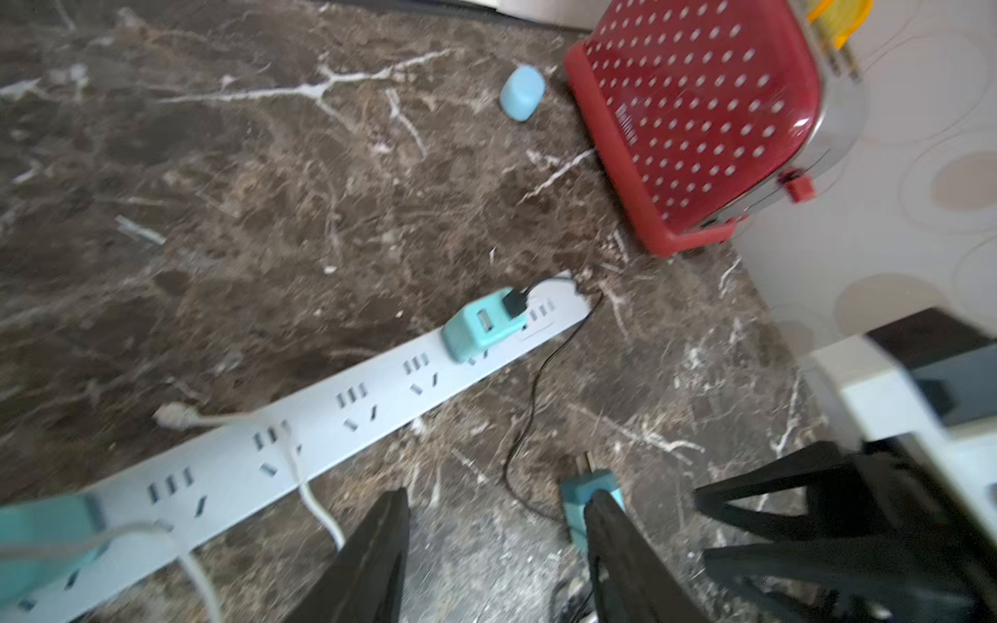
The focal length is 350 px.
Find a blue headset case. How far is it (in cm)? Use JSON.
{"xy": [522, 92], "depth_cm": 36.9}
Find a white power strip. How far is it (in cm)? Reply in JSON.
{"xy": [324, 415], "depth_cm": 19.4}
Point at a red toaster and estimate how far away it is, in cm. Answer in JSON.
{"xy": [695, 124], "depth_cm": 33.4}
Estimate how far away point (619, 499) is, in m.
0.269
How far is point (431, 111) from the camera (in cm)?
34.0
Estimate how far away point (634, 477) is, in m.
0.313
